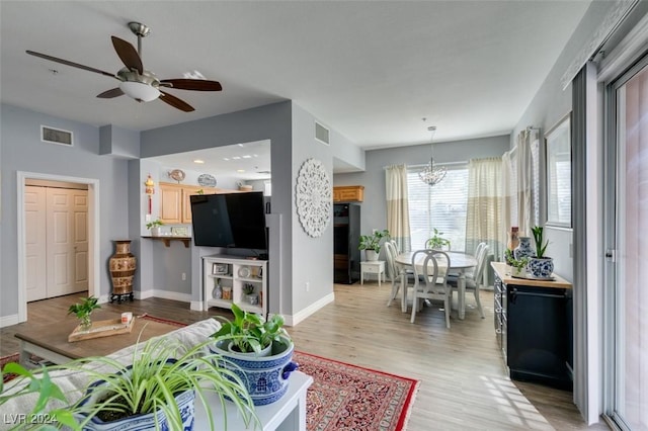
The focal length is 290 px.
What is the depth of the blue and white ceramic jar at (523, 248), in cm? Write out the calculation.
Edge pixels: (520, 236), (520, 260)
Physical size ≈ 21.4 cm
Size in pixels = 260 − 236 = 24 px
Distance = focal length × physical size / size in pixels = 290 × 21.4 / 24 = 258.6 cm
